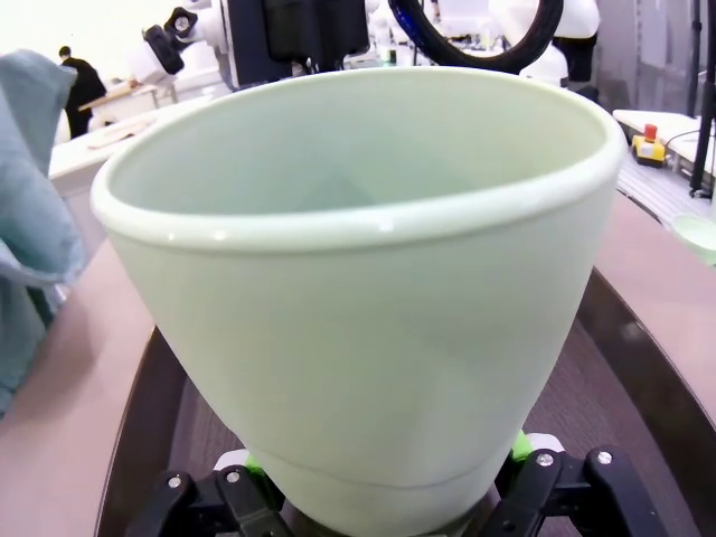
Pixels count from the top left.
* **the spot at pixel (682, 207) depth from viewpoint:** 0.63m
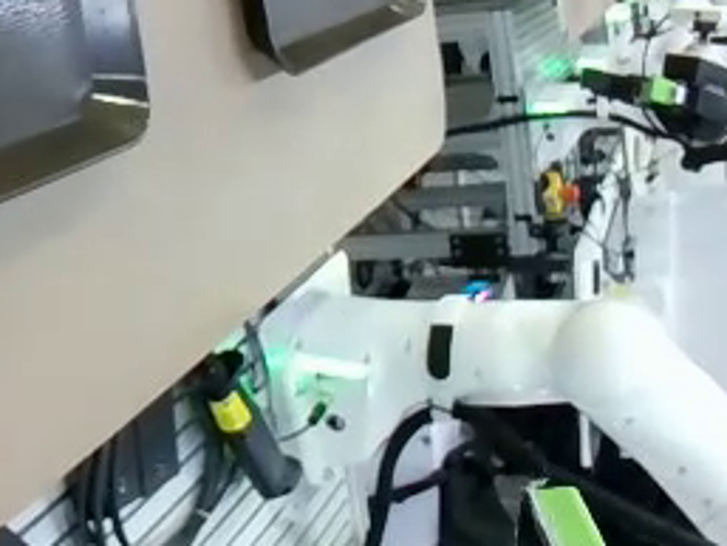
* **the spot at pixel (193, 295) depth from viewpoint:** 0.65m
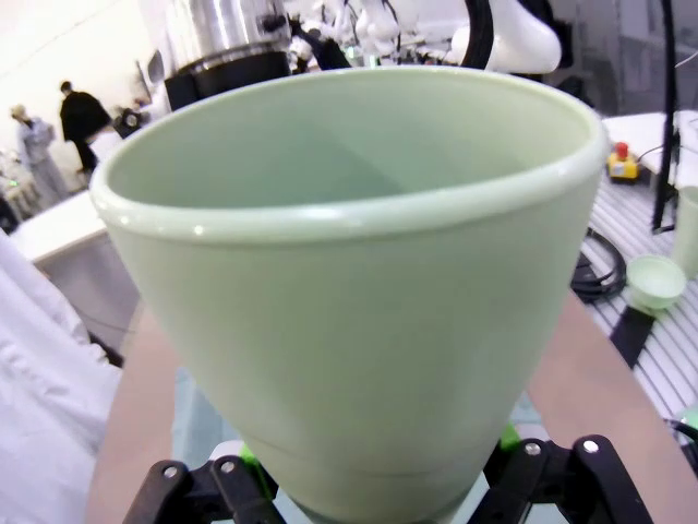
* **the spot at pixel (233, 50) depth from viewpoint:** 0.23m
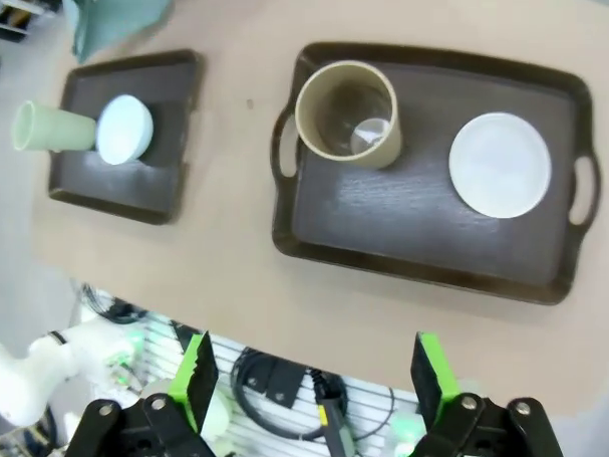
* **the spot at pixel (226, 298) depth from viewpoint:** 0.54m
